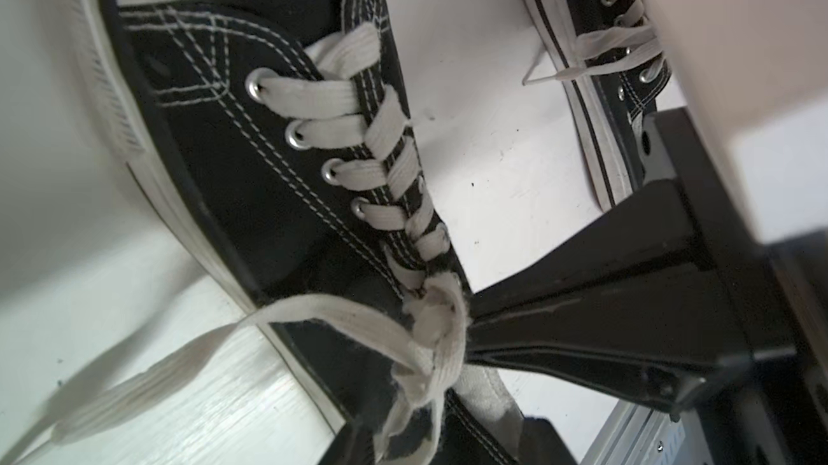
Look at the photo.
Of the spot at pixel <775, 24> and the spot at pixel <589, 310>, the spot at pixel <589, 310> is lower.
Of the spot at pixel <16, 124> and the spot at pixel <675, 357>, the spot at pixel <675, 357> is higher.
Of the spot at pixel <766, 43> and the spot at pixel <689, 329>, the spot at pixel <766, 43> is higher.
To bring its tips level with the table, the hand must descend 3.7 inches.
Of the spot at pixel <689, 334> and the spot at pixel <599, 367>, the spot at pixel <689, 334> is higher.
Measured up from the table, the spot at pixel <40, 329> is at 0.0 inches.
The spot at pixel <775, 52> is 5.8 inches above the table.
